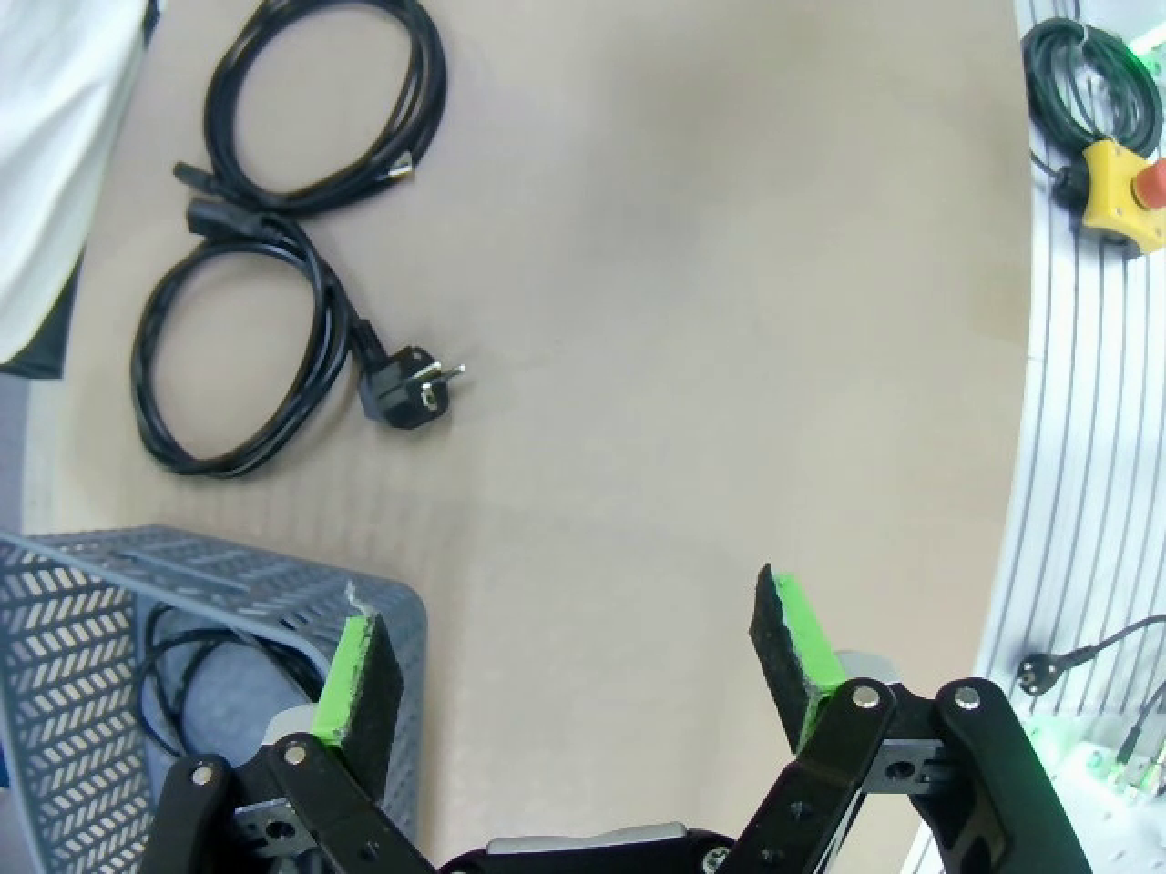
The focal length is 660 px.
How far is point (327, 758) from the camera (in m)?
0.089
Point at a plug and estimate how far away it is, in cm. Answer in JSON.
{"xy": [403, 390], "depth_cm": 30.0}
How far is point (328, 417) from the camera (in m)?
0.335
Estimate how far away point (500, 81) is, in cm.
32.5
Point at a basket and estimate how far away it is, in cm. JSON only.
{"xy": [79, 592], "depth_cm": 29.6}
